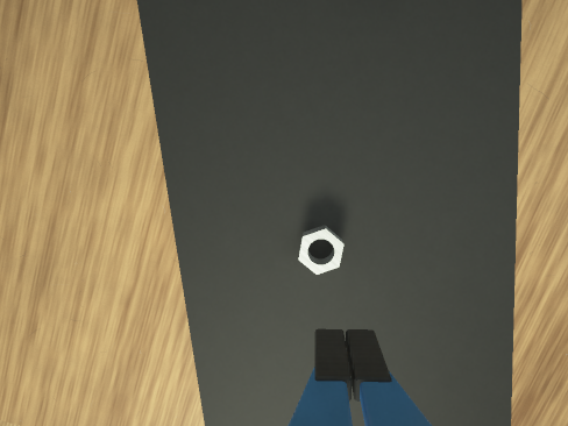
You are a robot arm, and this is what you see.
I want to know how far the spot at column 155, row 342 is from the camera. 9.4 inches
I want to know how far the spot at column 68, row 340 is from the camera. 9.6 inches
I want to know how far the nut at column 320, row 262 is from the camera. 8.4 inches
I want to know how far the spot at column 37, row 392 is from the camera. 9.9 inches
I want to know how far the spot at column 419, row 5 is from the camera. 7.8 inches
